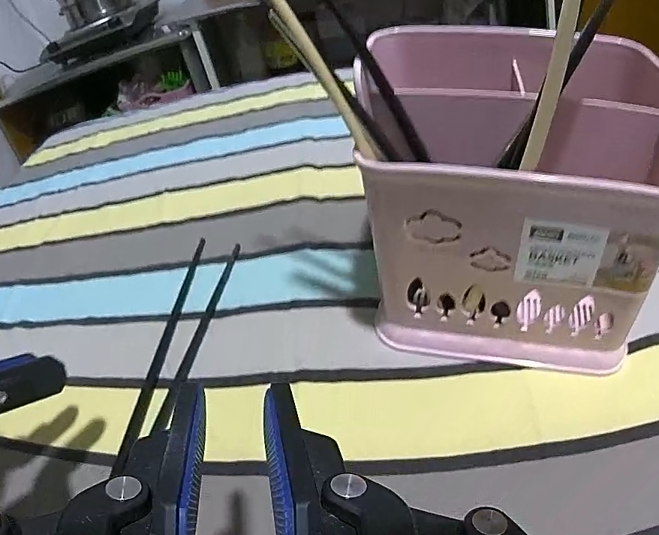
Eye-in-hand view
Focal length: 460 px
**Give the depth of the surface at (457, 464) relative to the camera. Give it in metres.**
About 0.193 metres from the camera.

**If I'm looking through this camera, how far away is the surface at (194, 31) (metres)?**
Approximately 1.096 metres.

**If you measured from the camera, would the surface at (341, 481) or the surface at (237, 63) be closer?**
Looks like the surface at (341, 481).

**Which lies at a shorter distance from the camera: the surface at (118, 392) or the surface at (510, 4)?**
The nearer one is the surface at (118, 392).

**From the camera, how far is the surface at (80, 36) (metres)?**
I'd estimate 1.090 metres.

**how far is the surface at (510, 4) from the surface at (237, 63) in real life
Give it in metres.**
1.000 metres or so.

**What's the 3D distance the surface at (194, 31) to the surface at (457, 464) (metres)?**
Somewhere around 1.229 metres.

